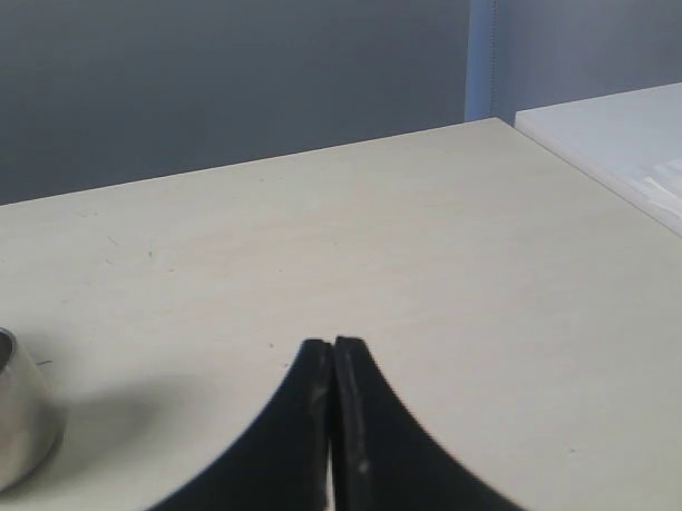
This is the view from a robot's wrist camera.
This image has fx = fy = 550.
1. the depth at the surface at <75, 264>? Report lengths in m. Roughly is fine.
0.51 m
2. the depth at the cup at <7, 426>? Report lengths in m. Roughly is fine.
0.29 m
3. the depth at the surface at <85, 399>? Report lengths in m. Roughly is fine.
0.37 m
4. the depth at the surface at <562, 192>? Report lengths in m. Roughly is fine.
0.54 m
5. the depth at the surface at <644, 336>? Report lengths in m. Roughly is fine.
0.37 m
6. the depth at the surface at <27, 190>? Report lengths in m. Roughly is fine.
0.87 m
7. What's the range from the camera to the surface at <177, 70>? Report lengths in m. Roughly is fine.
0.85 m
